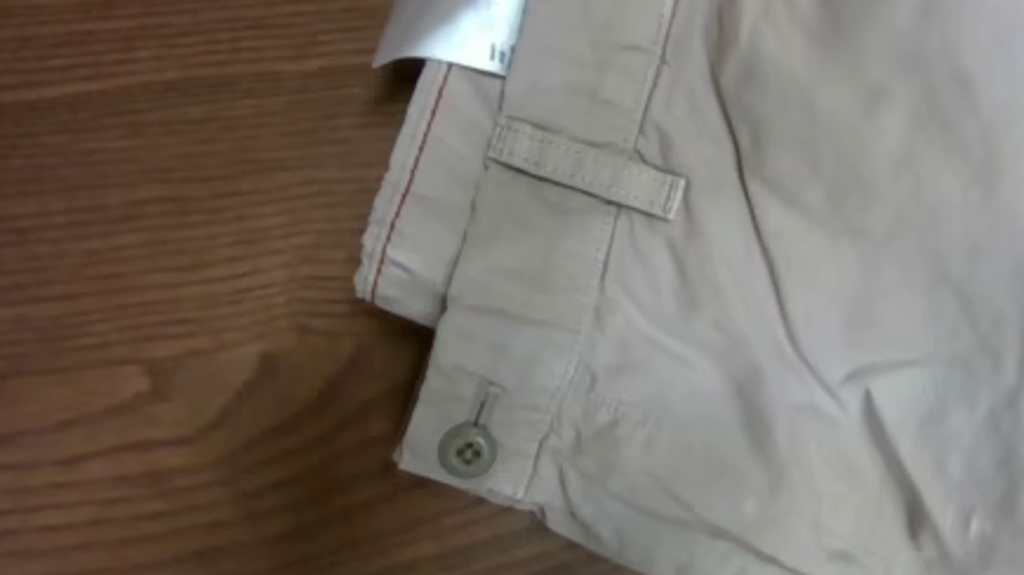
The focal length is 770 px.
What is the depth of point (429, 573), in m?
0.252
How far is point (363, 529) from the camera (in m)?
0.250
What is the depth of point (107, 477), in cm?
24.2
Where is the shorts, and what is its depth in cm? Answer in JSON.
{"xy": [872, 250], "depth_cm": 26.0}
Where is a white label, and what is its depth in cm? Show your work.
Pixel: (460, 5)
Opposite edges: (394, 7), (521, 14)
Apparent span = √((521 − 394)² + (14 − 7)²) = 127 px
True span ≈ 4.1 cm
Distance = focal length × true span / apparent span = 770 × 4.1 / 127 = 24.9 cm
